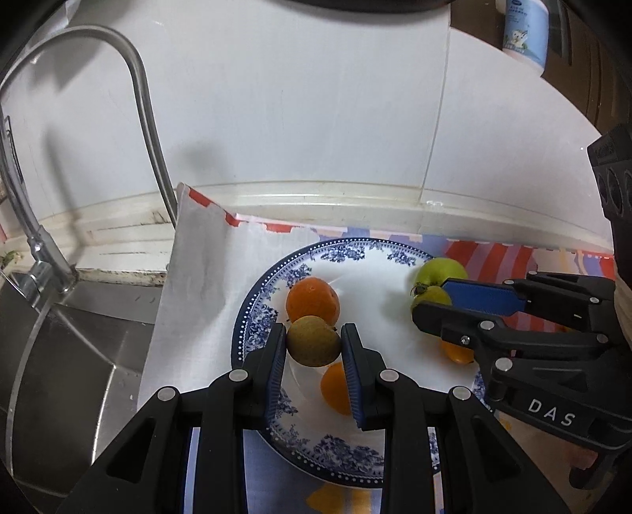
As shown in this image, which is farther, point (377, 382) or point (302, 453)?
point (302, 453)

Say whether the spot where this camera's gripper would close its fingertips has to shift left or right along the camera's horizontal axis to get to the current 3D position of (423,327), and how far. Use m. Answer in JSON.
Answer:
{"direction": "right", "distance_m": 0.062}

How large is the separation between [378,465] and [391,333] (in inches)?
4.07

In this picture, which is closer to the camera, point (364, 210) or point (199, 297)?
point (199, 297)

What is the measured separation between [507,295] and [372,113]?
0.183m

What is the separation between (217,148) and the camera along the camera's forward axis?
0.678ft

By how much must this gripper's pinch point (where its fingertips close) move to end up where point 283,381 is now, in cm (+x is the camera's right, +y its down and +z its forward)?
(-2.0, 4.1, 1.9)

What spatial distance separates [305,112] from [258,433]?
0.252 metres

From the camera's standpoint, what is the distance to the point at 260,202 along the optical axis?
9.44 inches

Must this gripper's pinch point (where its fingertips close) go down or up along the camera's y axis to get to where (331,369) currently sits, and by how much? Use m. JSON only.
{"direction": "down", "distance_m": 0.027}

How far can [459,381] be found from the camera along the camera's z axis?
5.70 inches

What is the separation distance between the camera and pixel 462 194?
23.6 cm

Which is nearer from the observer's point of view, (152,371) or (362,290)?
(152,371)

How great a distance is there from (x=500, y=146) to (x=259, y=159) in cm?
26.4

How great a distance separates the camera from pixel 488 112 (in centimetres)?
16.0

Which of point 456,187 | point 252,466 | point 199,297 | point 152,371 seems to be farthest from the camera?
point 456,187

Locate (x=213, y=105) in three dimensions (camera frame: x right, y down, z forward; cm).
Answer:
(-9.2, -15.0, 17.4)

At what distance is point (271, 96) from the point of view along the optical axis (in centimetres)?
17.2

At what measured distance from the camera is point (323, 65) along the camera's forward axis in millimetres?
151

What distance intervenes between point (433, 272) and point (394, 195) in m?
0.106

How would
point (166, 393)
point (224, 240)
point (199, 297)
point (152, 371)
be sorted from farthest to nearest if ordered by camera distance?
point (224, 240), point (199, 297), point (152, 371), point (166, 393)

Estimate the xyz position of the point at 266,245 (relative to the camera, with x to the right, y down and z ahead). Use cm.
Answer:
(-4.4, -2.2, 22.5)

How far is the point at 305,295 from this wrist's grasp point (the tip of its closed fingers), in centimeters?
3.7

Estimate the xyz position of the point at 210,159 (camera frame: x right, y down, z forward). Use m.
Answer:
(-0.105, -0.111, 0.215)

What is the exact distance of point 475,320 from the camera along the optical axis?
93 mm

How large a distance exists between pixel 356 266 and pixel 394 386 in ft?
0.530

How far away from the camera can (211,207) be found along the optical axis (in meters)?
0.183
